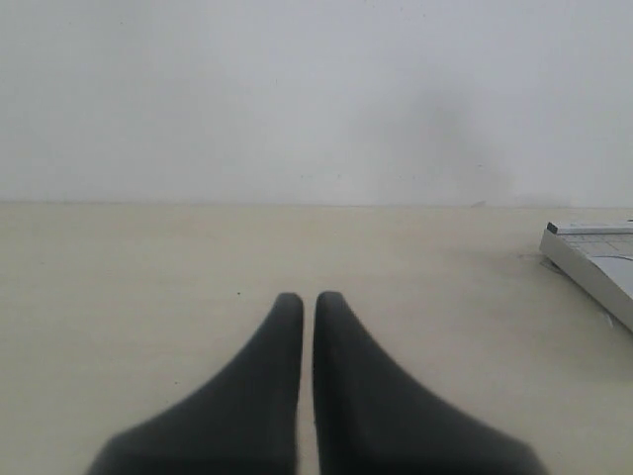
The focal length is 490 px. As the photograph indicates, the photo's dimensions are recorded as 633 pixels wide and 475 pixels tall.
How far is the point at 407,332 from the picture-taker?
1.503 feet

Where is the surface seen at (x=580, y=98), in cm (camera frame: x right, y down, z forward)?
(36.8, -16.2, 68.2)

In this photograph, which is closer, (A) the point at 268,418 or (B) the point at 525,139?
(A) the point at 268,418

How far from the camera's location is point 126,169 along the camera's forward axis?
2.160 ft

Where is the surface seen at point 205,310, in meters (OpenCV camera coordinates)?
(-0.106, 0.091, 0.471)

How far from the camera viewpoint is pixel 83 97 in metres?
0.61

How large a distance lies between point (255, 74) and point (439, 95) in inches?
9.74

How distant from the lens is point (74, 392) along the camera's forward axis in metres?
0.37

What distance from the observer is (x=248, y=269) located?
54.5 centimetres

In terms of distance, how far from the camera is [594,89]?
2.225ft

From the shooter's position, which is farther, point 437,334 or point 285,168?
point 285,168

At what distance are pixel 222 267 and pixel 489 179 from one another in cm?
42.4

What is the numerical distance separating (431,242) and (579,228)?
17.3cm

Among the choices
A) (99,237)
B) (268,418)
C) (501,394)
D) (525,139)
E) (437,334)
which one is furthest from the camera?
(525,139)

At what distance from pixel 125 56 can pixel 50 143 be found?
15.5cm

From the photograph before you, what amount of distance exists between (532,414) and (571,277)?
0.23 meters

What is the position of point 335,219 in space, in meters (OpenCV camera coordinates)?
(0.030, 0.005, 0.683)

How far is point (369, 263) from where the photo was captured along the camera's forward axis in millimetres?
575

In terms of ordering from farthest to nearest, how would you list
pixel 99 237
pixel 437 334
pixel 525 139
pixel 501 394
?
pixel 525 139 → pixel 99 237 → pixel 437 334 → pixel 501 394

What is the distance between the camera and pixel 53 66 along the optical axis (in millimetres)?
587

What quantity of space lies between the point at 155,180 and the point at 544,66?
0.55 meters

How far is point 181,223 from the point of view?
644 mm

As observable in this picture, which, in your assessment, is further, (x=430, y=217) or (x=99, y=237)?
(x=430, y=217)
